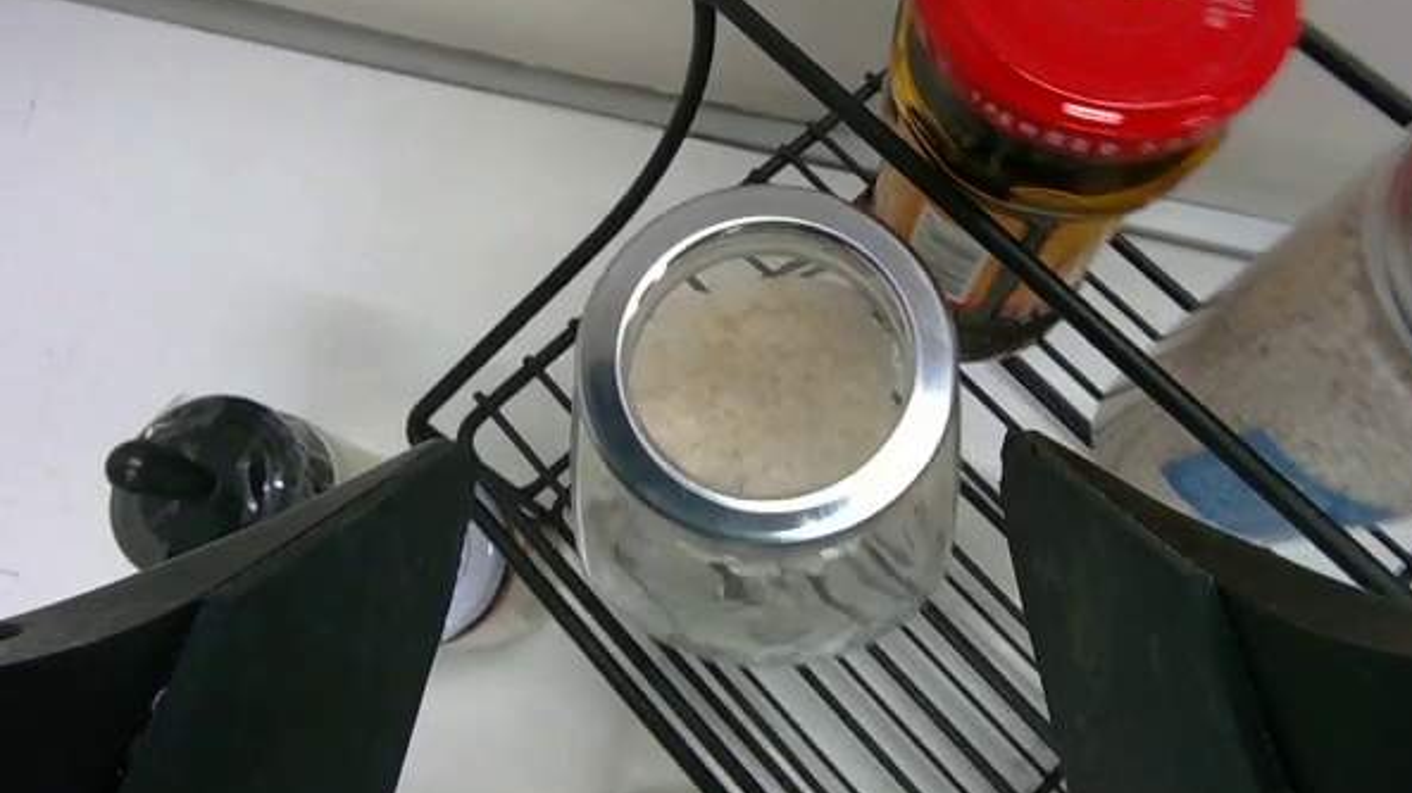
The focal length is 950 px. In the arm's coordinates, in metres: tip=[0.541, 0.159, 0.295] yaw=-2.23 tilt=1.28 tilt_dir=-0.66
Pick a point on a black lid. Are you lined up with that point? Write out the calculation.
Black lid: at (220, 465)
Going straight down, the gripper lands at: (737, 477)
Error right in the image: about -0.170 m
Error up in the image: about 0.039 m
Image right, in the arm's axes = (cos(yaw), sin(yaw)) = (cos(-2.23), sin(-2.23)) = (-0.612, -0.790)
Image up, in the arm's axes = (-sin(yaw), cos(yaw)) = (0.790, -0.612)
Move = error right * image right + error up * image up = -0.170 * (-0.612, -0.790) + 0.039 * (0.790, -0.612) = (0.135, 0.110) m
New position = tip + move = (0.541, 0.159) + (0.135, 0.110) = (0.676, 0.269) m
Distance to move = sqrt(0.135^2 + 0.110^2) = 0.174 m
Lined up (within 0.02 m)? 0.174 >= 0.02, so no
